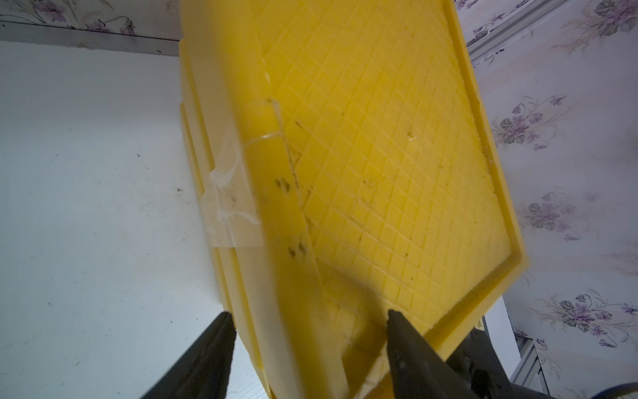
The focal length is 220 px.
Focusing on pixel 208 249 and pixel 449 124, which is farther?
pixel 208 249

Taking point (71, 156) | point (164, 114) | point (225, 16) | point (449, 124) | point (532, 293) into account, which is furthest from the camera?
point (532, 293)

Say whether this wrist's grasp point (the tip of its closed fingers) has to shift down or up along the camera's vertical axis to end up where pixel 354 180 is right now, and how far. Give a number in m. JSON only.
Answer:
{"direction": "up", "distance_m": 0.058}

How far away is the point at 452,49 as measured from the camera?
0.17 metres

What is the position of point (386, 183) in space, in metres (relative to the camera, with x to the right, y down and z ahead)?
(0.036, -0.006, 0.114)

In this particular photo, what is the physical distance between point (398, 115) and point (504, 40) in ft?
2.12

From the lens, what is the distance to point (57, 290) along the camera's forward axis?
201 mm

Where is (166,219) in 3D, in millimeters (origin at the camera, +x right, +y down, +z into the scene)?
(-166, 23, 249)

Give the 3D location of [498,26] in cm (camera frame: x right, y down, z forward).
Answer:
(42.6, -37.2, 51.9)

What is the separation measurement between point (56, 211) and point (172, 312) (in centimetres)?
14.0

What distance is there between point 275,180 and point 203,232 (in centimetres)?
22.7

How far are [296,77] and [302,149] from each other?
0.100ft

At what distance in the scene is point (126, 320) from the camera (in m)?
0.22

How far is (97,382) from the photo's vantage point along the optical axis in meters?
0.20

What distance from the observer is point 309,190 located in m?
0.09

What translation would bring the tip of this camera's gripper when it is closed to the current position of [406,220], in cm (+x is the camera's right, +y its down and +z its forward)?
(4.5, -3.9, 1.6)

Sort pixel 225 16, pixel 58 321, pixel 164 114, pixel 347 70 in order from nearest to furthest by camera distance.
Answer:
pixel 225 16 → pixel 347 70 → pixel 58 321 → pixel 164 114

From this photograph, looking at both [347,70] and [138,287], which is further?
[138,287]

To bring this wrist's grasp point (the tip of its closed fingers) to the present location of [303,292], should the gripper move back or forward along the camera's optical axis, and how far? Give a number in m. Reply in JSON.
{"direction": "back", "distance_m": 0.019}

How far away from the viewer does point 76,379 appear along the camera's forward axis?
198 millimetres

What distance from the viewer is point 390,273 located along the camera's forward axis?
0.330 ft

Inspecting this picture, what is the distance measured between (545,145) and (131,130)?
0.80 meters

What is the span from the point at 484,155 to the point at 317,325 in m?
0.17

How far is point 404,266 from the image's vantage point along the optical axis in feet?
0.35

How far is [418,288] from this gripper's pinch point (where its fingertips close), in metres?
0.05

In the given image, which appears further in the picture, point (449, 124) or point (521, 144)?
point (521, 144)

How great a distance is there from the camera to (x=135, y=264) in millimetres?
230
